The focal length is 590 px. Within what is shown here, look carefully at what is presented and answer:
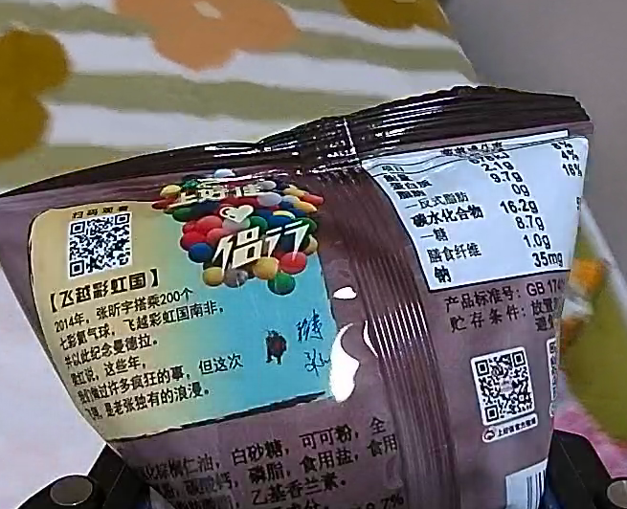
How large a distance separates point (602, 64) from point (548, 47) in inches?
6.33

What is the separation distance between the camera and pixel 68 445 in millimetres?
321

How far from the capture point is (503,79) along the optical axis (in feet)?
3.985

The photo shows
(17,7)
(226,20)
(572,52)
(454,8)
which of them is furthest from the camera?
(454,8)

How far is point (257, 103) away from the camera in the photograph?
81.6 cm

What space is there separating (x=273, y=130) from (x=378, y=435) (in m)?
0.744

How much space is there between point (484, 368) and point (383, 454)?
19mm

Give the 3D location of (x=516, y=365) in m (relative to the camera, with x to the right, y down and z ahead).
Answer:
(0.030, 0.017, 0.082)

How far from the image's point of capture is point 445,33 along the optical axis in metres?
1.077

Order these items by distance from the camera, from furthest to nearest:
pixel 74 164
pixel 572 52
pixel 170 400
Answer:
pixel 572 52 → pixel 74 164 → pixel 170 400

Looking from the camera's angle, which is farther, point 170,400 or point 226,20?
point 226,20

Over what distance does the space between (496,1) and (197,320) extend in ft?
4.465

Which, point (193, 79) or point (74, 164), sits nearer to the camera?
point (74, 164)

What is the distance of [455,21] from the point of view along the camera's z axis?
1.377m

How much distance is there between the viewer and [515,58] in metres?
1.175

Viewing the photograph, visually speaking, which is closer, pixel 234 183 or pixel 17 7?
pixel 234 183

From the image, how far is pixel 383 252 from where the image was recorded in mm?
84

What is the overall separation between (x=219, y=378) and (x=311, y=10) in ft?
3.289

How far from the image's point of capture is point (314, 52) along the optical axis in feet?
3.001

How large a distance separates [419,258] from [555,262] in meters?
0.023

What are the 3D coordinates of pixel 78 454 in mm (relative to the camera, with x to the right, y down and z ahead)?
(-142, 120, 319)

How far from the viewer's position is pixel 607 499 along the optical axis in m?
0.076

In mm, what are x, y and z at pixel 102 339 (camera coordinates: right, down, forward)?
(-30, 12, 81)
